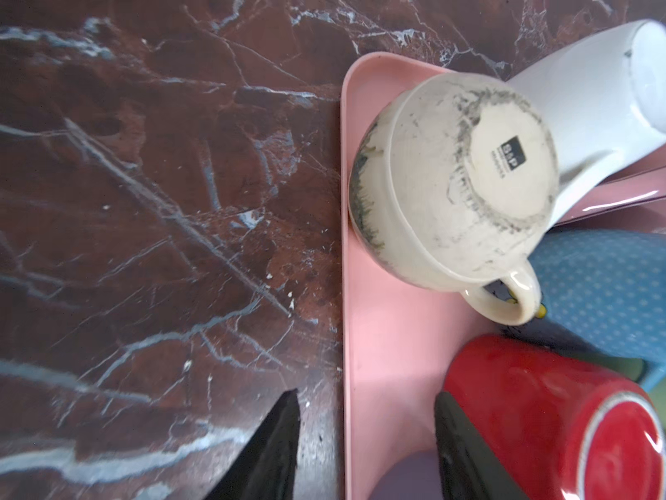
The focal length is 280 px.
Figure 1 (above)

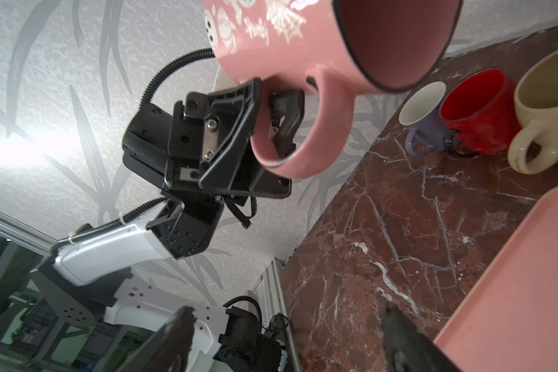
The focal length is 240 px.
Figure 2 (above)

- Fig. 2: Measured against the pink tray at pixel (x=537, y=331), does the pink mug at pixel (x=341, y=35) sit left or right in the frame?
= left
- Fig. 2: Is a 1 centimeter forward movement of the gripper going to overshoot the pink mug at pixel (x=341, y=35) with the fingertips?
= No.
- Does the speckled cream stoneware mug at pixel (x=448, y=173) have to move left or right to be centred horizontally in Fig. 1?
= left
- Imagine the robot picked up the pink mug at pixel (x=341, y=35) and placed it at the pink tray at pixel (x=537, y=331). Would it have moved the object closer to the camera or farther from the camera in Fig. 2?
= farther
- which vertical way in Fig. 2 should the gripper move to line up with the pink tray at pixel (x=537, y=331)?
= down
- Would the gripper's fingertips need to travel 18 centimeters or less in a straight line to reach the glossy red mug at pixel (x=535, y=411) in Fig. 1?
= Yes.
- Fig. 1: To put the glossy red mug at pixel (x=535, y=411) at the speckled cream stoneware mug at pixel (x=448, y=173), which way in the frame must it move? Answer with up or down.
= up
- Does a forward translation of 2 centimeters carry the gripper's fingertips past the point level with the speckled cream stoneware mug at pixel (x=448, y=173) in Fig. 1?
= No.
